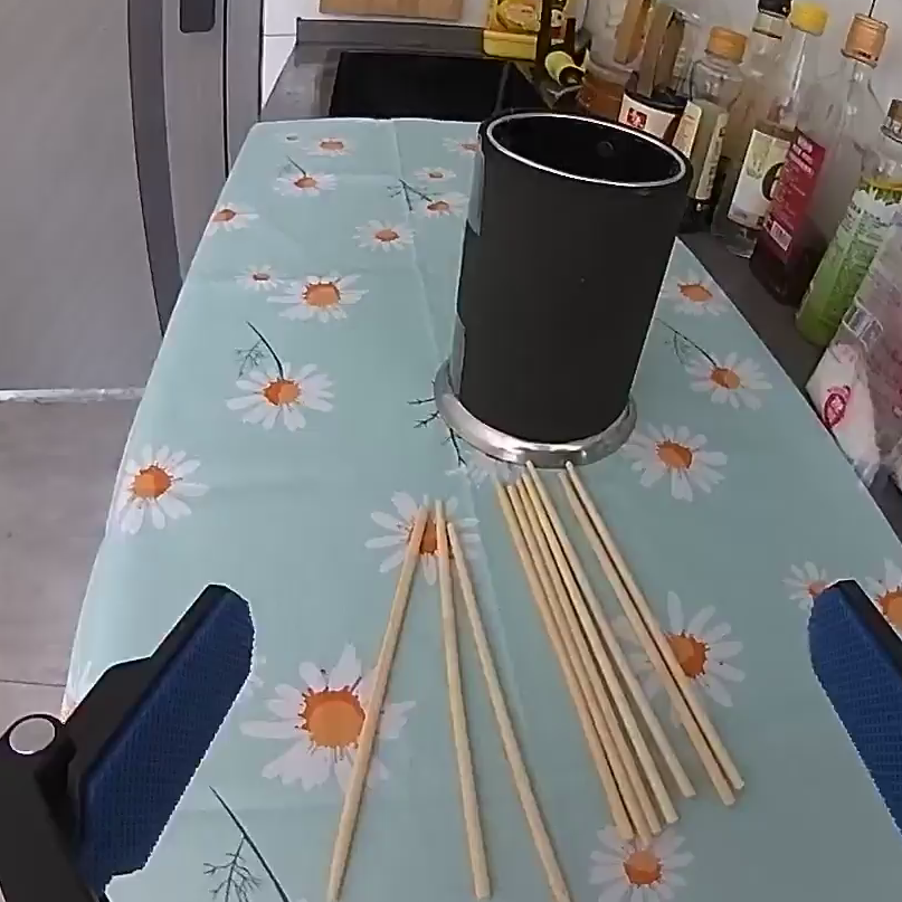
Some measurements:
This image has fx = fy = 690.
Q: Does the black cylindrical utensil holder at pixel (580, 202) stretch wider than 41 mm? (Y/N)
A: Y
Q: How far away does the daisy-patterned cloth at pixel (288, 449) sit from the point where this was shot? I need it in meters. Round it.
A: Estimated at 0.36 m.
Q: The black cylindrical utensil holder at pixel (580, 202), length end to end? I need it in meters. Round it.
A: Looks like 0.19 m.
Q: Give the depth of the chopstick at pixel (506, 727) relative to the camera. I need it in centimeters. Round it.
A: The camera is 26 cm from the chopstick at pixel (506, 727).
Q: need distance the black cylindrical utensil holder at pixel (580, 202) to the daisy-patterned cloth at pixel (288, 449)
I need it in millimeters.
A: The distance is about 200 mm.
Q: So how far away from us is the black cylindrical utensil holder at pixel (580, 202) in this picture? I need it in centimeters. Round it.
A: Roughly 29 cm from the viewpoint.
